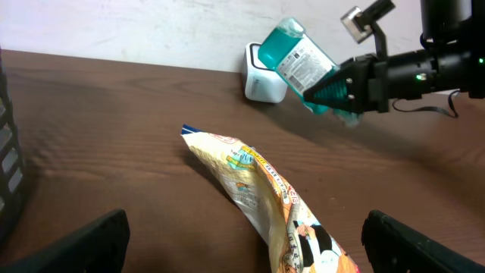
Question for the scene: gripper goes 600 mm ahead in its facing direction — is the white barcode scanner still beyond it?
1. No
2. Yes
1.

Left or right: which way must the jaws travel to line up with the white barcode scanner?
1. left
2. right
2.

